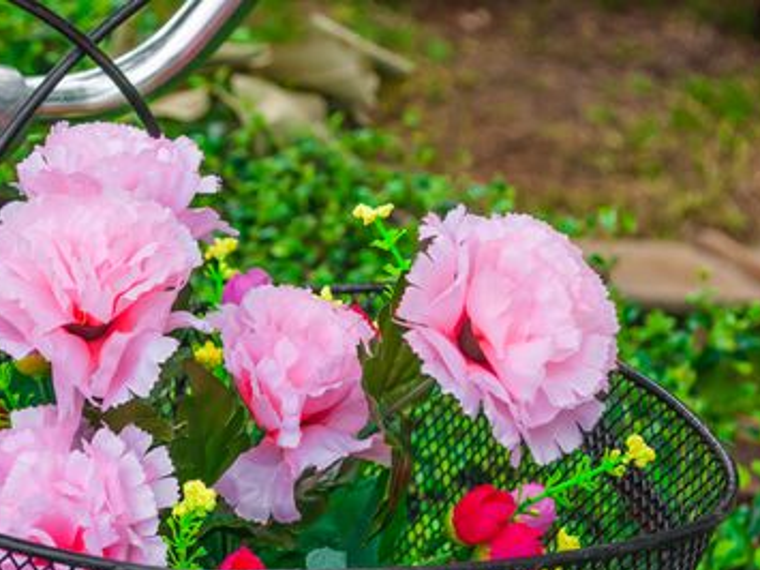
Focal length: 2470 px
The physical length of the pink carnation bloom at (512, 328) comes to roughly 10.4 cm.
